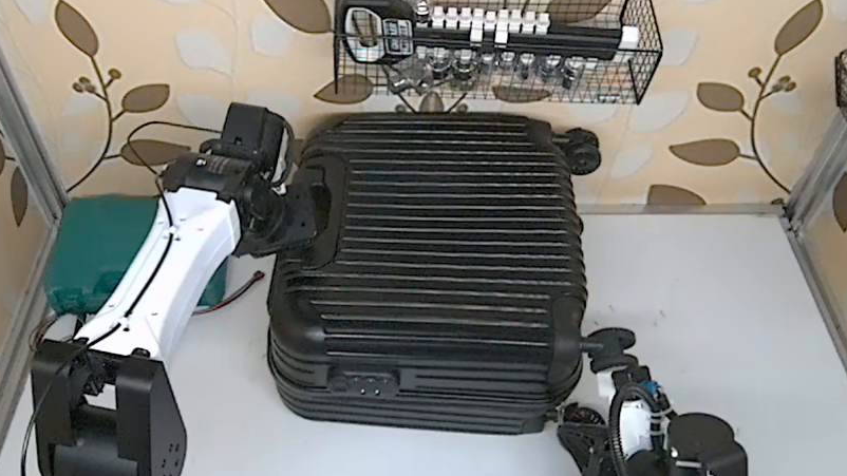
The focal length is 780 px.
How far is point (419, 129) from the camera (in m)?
1.031
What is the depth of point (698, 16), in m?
1.026
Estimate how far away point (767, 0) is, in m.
0.997
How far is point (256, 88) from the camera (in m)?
1.096
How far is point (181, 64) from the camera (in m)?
1.078
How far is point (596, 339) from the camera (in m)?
0.848
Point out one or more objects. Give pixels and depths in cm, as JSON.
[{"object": "socket set rail", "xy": [501, 36], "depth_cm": 82.8}, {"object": "black handled scissors", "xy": [371, 36], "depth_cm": 88.2}]
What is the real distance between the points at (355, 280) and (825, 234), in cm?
81.1
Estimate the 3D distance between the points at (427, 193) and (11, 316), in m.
0.664
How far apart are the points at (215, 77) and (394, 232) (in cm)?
37.7
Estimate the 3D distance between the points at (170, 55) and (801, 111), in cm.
90.1
